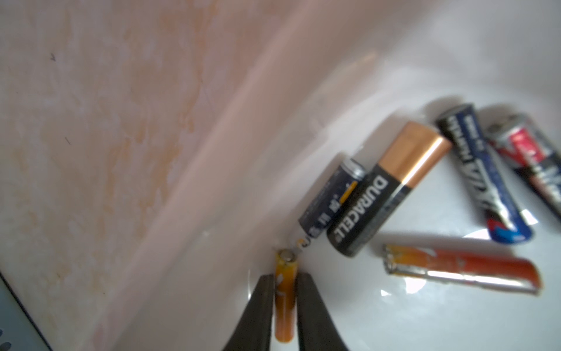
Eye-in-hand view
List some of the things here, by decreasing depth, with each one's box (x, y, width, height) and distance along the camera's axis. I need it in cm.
small dark blue battery: [290, 157, 76, 95]; 7.4 cm
white plastic container: [115, 0, 446, 351]; 7.1 cm
black copper battery: [327, 122, 125, 135]; 6.2 cm
small dark blue battery: [436, 104, 96, 140]; 5.8 cm

